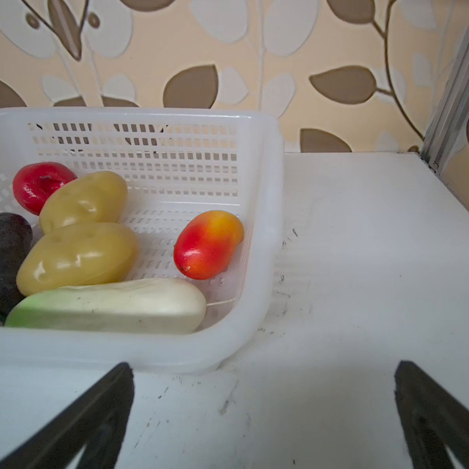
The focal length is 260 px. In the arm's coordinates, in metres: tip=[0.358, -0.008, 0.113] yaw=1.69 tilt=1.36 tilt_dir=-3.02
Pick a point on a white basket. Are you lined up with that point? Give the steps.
White basket: pixel (196, 162)
Going straight down, the gripper lands at: (260, 460)
Error right in the picture ≈ -0.081 m
Error up in the picture ≈ 0.259 m
Picture right, in the arm's axes = (cos(yaw), sin(yaw)) = (cos(1.69), sin(1.69)) = (-0.119, 0.993)
Picture up, in the arm's axes = (-sin(yaw), cos(yaw)) = (-0.993, -0.119)
Move = error right × picture right + error up × picture up = -0.081 × (-0.119, 0.993) + 0.259 × (-0.993, -0.119) = (-0.248, -0.111) m
New position = tip + move = (0.358, -0.008) + (-0.248, -0.111) = (0.110, -0.119) m
Length of the move = √((-0.248)² + (-0.111)²) = 0.272 m
Lined up (within 0.02 m)? 0.272 ≥ 0.02, so no
